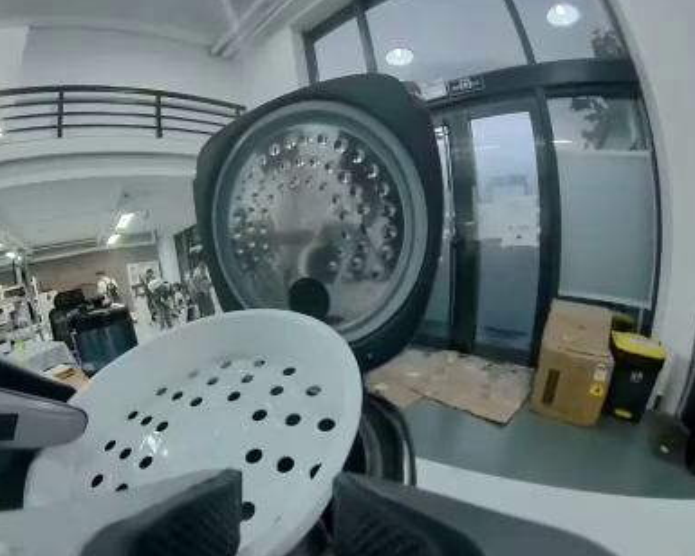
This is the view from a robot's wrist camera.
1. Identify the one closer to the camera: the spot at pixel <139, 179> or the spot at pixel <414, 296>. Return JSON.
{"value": "spot at pixel <414, 296>"}
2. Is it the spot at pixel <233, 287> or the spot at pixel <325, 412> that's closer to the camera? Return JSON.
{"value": "spot at pixel <325, 412>"}
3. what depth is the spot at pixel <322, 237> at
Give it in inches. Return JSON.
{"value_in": 10.2}
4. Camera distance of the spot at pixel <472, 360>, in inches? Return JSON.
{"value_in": 100.3}
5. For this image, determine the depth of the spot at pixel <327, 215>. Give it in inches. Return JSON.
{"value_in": 9.9}
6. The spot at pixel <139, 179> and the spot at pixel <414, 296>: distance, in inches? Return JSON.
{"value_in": 147.5}
